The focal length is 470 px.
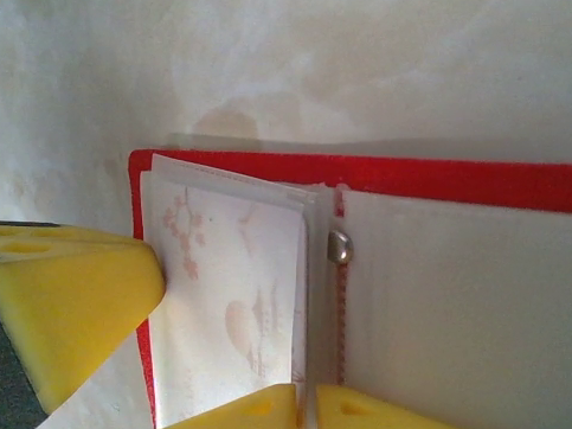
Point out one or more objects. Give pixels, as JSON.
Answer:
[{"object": "raised clear pocket leaf", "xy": [223, 286]}]

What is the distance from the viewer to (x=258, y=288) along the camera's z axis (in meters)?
0.096

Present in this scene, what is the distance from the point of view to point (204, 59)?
0.110 metres

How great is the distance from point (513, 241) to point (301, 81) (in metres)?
0.049

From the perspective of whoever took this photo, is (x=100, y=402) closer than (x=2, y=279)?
No

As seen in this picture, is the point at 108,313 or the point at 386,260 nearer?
the point at 386,260

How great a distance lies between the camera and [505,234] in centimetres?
6.6

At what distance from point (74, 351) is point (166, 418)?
5.2 centimetres

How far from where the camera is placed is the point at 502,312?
67 millimetres

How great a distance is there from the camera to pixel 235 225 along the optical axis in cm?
10.0

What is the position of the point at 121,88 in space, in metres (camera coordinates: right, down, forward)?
(-0.048, -0.037, 0.138)

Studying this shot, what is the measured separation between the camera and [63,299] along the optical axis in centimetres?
10.2

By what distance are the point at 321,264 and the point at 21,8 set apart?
0.163 meters

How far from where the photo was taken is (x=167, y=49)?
11.9 cm

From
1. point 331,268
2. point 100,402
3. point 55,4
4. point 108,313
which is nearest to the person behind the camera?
point 331,268

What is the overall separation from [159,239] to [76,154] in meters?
0.063

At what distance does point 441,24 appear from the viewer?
0.070 metres

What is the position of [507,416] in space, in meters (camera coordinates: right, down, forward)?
(0.034, 0.031, 0.069)
